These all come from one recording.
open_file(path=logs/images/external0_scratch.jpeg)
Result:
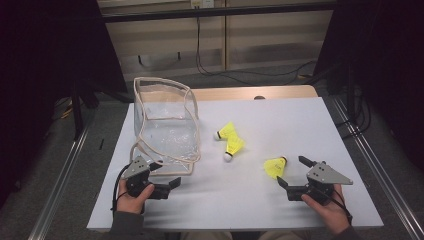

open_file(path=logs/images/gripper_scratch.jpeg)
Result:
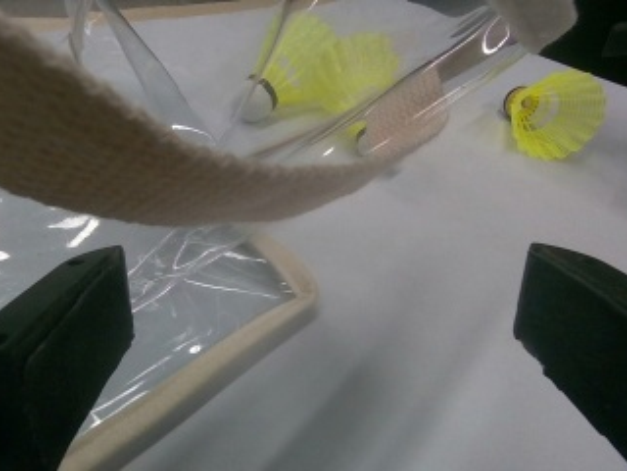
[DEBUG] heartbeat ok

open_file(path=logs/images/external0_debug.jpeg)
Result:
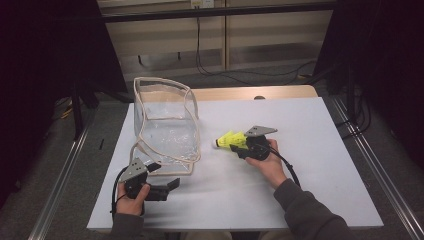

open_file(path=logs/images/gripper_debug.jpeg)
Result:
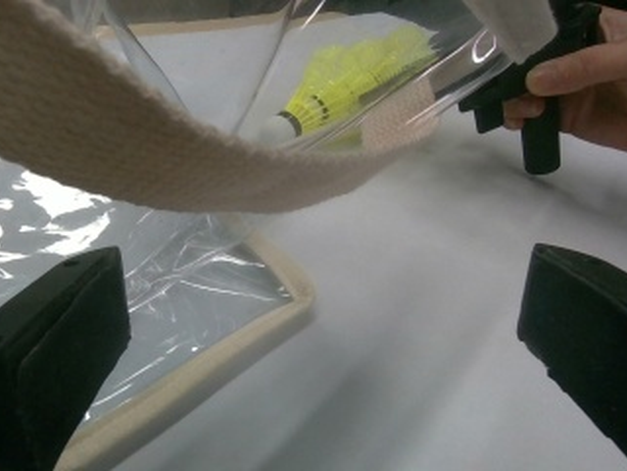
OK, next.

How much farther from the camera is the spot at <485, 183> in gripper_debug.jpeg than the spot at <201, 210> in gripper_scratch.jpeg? 25.5 centimeters.
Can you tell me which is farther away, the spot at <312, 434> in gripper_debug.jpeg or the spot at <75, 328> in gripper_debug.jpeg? The spot at <312, 434> in gripper_debug.jpeg.
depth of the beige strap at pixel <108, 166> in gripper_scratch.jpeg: 4.6 centimeters.
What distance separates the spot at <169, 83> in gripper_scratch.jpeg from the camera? 30.8 centimeters.
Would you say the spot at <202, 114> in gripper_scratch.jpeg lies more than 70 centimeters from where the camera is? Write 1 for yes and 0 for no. 0
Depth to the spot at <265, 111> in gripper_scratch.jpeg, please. 28.5 centimeters.
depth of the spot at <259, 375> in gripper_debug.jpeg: 15.9 centimeters.
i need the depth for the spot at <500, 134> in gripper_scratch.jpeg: 35.6 centimeters.
